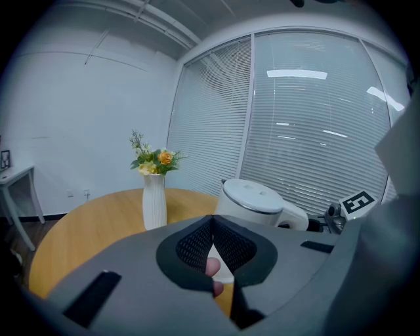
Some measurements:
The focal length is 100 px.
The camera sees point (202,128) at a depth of 92 centimetres.
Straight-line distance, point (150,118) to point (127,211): 123 centimetres.
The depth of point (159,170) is 29 centimetres.
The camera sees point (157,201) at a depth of 30 centimetres.
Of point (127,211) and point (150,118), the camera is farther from point (150,118).
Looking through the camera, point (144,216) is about 30 centimetres away.
